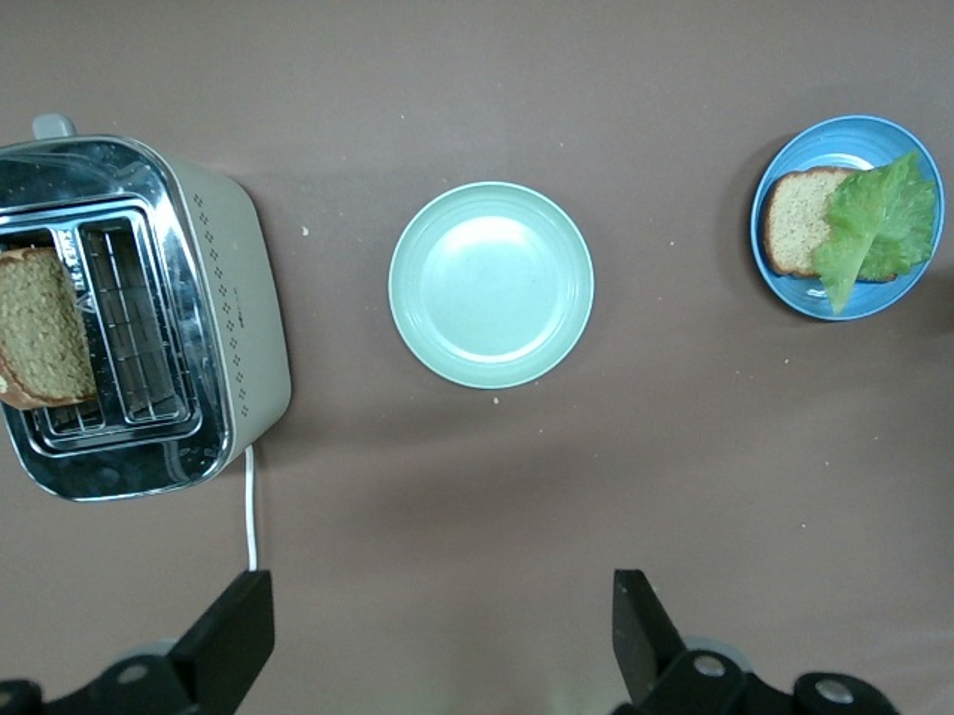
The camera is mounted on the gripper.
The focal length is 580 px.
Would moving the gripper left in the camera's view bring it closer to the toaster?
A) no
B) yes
B) yes
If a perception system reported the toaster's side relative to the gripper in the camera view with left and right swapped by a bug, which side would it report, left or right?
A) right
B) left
A) right
